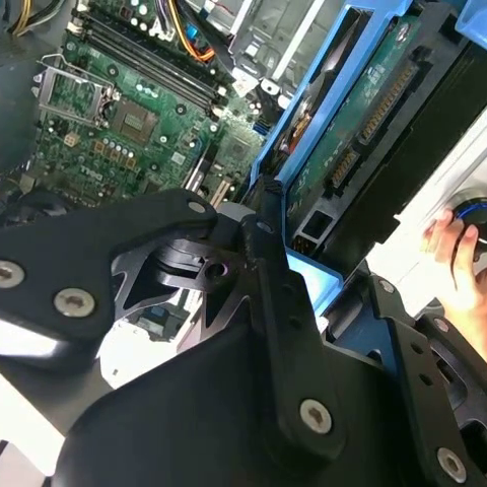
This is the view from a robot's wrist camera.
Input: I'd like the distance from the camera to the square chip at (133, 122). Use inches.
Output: about 16.9 in
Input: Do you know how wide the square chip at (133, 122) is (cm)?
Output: about 4.2 cm
